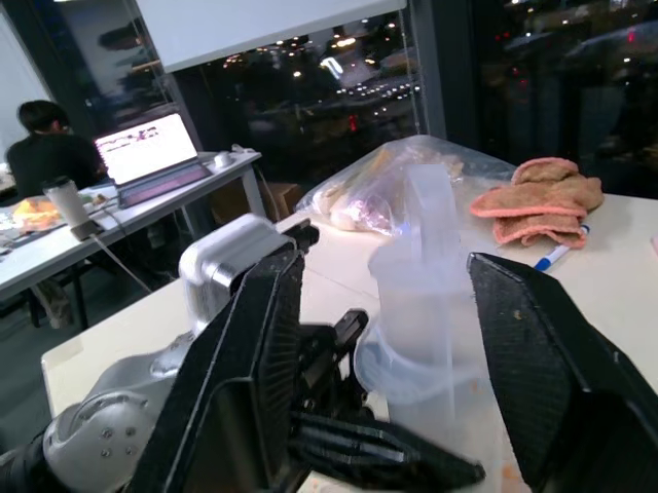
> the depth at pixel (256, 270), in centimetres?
8.3 centimetres
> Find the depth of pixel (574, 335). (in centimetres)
6.4 centimetres
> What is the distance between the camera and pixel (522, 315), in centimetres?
7.3 centimetres
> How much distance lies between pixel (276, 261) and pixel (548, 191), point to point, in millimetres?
582 millimetres
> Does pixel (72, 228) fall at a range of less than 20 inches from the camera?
no
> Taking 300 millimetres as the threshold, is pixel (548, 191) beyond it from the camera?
yes
